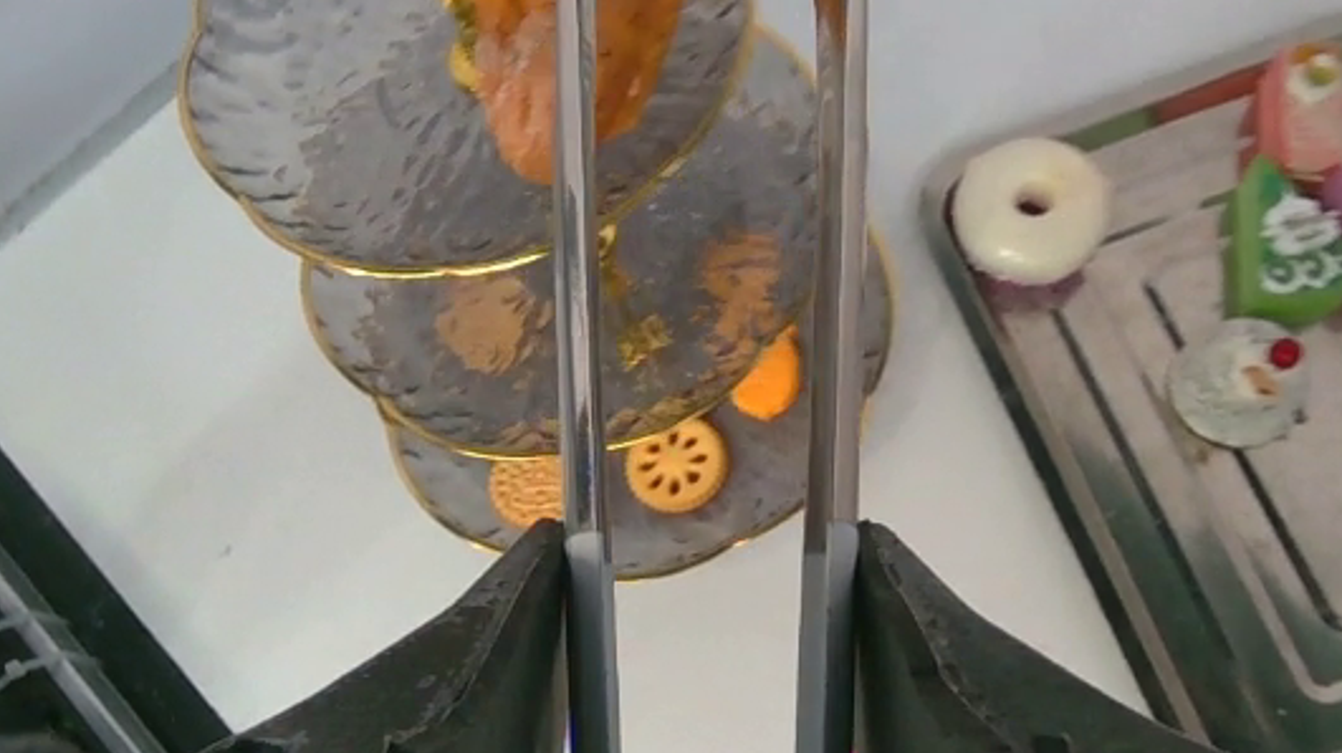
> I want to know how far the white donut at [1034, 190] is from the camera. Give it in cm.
49.5
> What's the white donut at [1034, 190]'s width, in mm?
67
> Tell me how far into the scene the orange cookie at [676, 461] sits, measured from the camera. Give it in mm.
488
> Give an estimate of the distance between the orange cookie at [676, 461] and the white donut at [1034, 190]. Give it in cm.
20.4
